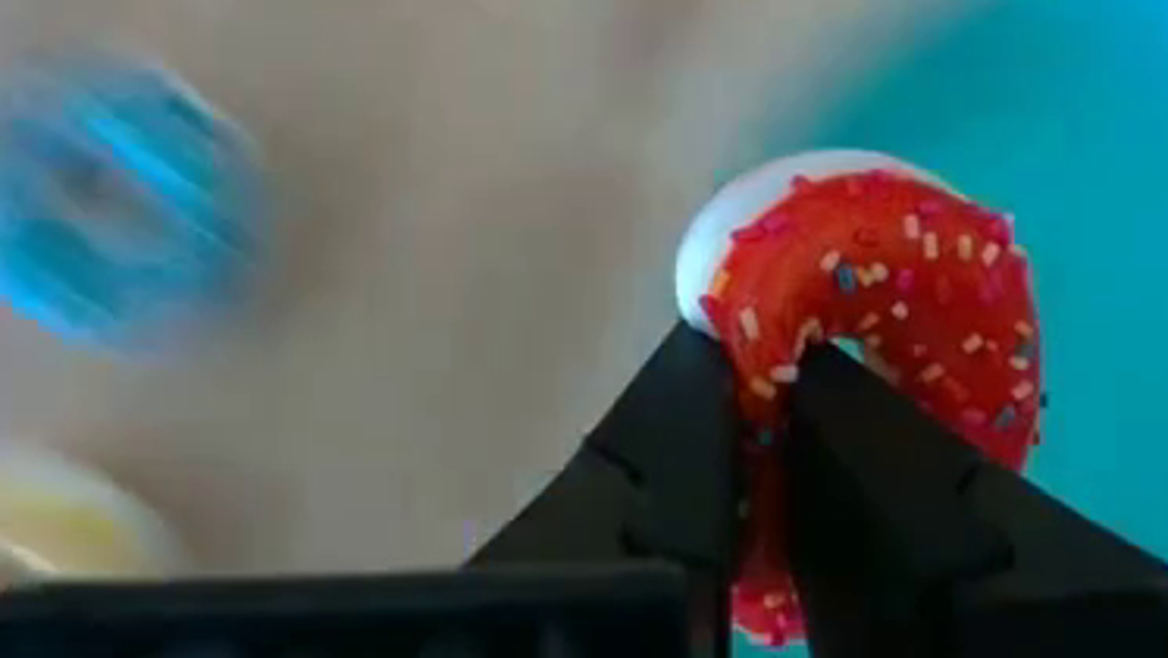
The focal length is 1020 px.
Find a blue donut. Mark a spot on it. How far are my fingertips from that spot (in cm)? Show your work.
Where the fingertips would meet: pixel (766, 368), depth ≈ 11.0 cm
Blue donut: pixel (104, 180), depth ≈ 18.5 cm
Ahead = object depth - fingertip depth = 18.5 - 11.0 = 7.5 cm
Right of the fingertips ≈ -11.4 cm
Down from the fingertips ≈ -2.1 cm
Total distance = √(ahead² + right² + down²) = √(7.5² + (-11.4)² + (-2.1)²) = 13.8 cm
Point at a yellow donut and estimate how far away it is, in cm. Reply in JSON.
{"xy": [7, 515], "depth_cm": 18.7}
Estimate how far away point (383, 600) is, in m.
0.04
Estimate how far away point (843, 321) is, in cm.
9.9
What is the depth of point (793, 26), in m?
0.23
